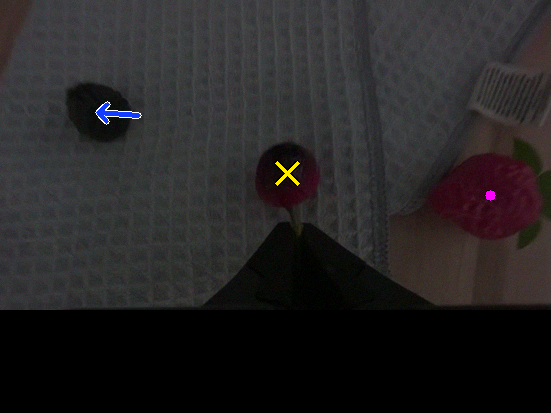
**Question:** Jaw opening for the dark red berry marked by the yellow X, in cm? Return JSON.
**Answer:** {"answer_cm": 2.2}

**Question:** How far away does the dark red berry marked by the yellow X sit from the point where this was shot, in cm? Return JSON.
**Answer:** {"answer_cm": 10.9}

